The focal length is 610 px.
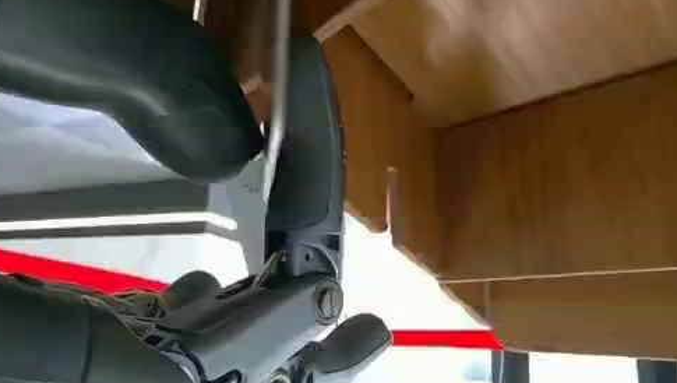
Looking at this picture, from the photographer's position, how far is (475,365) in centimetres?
360.3

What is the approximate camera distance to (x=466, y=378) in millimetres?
3610

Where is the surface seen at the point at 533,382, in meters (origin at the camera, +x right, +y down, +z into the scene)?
(1.034, 1.020, 3.356)

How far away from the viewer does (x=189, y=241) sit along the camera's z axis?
329.9cm

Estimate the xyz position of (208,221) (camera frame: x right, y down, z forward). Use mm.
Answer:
(-717, 164, 3262)

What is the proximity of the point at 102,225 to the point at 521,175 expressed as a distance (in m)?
3.60

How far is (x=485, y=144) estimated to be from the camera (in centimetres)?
22.3

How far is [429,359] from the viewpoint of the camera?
3.73m

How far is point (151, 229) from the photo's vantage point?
3.38 m

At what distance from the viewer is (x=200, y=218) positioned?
10.766 ft

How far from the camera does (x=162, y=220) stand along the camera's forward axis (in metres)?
3.36

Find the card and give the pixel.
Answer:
(277, 4)
